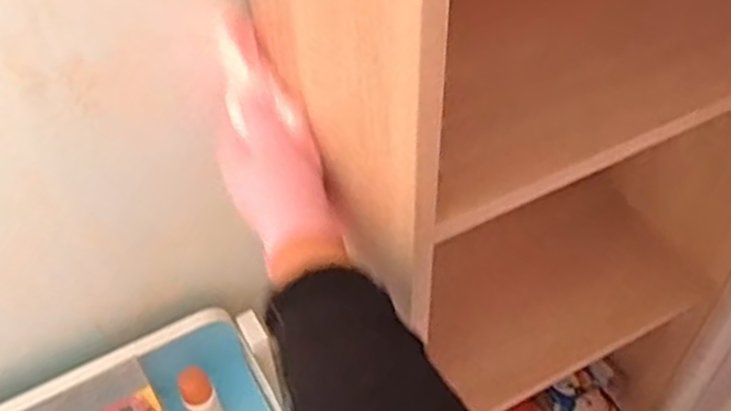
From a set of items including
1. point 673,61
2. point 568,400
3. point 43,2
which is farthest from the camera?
point 568,400

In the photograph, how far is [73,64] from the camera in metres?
0.521

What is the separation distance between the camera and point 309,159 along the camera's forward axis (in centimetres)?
51.4

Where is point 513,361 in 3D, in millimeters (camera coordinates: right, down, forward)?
(149, 158, 740)

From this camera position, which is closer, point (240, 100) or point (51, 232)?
point (240, 100)

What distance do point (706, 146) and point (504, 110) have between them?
0.307 meters

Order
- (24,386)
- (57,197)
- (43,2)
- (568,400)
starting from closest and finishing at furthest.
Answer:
1. (43,2)
2. (57,197)
3. (24,386)
4. (568,400)

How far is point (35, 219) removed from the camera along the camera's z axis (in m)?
0.599

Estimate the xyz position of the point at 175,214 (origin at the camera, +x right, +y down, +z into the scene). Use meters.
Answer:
(-0.174, 0.008, 0.669)

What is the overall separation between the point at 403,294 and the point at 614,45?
0.238 metres

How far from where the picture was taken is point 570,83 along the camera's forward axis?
20.32 inches

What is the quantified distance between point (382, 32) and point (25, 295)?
0.447m

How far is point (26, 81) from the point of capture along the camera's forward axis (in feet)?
1.668

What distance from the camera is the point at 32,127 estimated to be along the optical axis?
1.756 feet

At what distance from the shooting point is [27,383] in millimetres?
695

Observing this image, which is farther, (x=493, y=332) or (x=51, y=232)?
(x=493, y=332)

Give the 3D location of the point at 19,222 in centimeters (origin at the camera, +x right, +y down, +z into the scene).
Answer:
(-28.0, 1.4, 59.1)

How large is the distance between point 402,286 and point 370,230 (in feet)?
0.149

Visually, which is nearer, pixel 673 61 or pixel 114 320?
pixel 673 61

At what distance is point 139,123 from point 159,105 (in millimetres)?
21

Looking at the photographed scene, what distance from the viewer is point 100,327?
0.702m

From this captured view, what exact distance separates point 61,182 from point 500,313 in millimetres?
434

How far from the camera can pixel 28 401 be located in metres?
0.664
